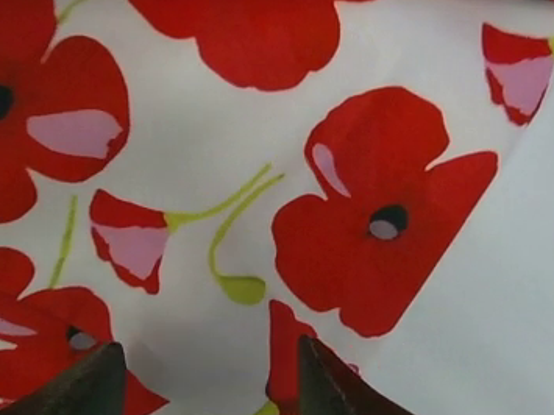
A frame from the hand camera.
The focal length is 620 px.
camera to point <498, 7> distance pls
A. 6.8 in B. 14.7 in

A. 6.8 in

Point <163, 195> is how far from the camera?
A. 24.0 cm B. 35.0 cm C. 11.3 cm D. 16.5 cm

D. 16.5 cm

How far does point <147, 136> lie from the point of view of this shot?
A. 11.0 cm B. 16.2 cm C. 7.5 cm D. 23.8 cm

B. 16.2 cm

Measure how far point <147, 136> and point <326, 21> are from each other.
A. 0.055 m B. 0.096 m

A. 0.055 m

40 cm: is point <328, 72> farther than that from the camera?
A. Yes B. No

B. No

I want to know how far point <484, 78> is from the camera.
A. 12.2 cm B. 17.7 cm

B. 17.7 cm

